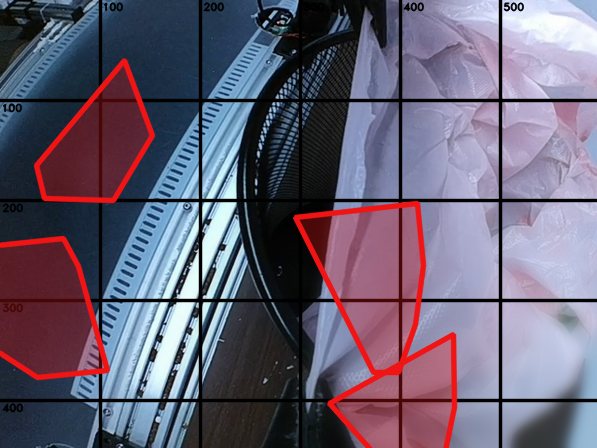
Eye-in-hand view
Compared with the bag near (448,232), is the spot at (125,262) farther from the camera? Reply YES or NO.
YES.

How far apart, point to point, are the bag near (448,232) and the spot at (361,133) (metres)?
Estimated: 0.052 metres.

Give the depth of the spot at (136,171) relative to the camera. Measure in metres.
I'd estimate 0.376 metres.

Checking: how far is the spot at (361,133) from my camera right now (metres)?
I'd say 0.111 metres.

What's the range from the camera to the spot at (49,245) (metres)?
I'd say 0.321 metres.

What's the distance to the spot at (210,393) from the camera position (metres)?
I'd estimate 0.316 metres.

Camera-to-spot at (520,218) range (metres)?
I'd say 0.183 metres.

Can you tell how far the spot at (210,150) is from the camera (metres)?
That's 0.406 metres.

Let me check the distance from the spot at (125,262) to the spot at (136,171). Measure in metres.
Approximately 0.122 metres.

